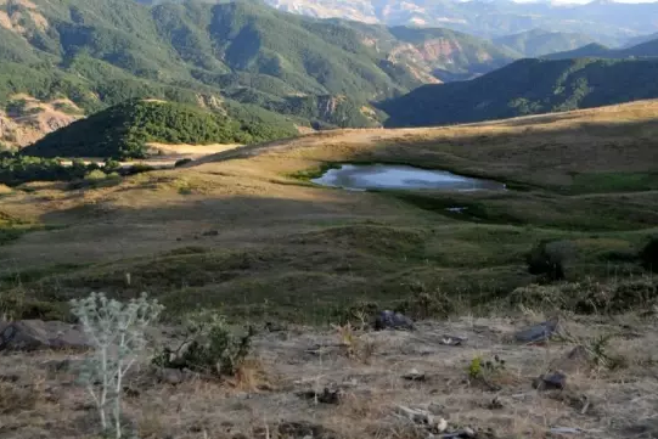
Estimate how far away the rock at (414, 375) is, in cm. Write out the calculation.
Edges: (401, 376), (427, 378)
True span ≈ 31.8 cm
Span in the image = √((427 − 401)² + (378 − 376)²) = 26 px
Focal length ≈ 660 px
Distance = focal length × true span / span in the image = 660 × 31.8 / 26 = 807.2 cm
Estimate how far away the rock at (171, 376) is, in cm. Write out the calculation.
Edges: (156, 373), (183, 378)
True span ≈ 31.7 cm
Span in the image = √((183 − 156)² + (378 − 373)²) = 27 px
Distance = focal length × true span / span in the image = 660 × 31.7 / 27 = 774.9 cm
